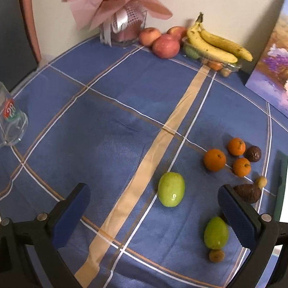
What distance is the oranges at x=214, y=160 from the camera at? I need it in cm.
Roughly 23.7cm from the viewpoint.
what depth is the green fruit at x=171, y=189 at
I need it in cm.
Around 20.2cm.
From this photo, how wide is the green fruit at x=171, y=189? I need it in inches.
I'd put it at 1.6in.
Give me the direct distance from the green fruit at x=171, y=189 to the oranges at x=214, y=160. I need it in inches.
The distance is about 3.6in.
